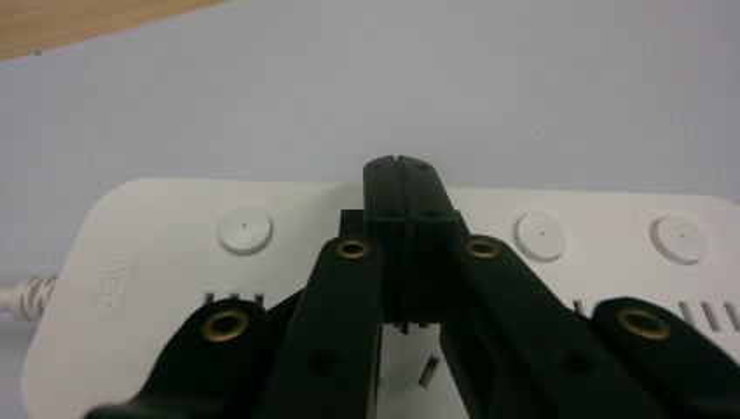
depth of the spot at pixel [264, 95]
A rough figure will do. Answer: Roughly 7 in.
What's the camera's distance to the spot at pixel [594, 131]? A rough figure will do. Answer: Roughly 7 in.
Depth-wise, which is further back, the spot at pixel [369, 393] or the spot at pixel [411, 133]? Answer: The spot at pixel [411, 133].
Could you check if the spot at pixel [702, 124] is closer to the camera than 3 in? Answer: No.
